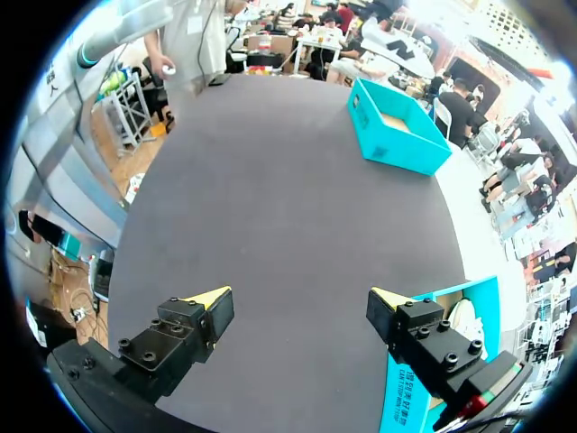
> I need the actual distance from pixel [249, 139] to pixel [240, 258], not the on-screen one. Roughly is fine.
Close to 35 centimeters.
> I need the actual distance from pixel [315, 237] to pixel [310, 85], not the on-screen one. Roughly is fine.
Close to 77 centimeters.
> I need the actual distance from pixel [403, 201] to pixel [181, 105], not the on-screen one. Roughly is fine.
Close to 113 centimeters.
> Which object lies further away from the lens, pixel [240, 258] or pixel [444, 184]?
Pixel [444, 184] is the farther one.
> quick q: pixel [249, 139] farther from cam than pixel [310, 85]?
No
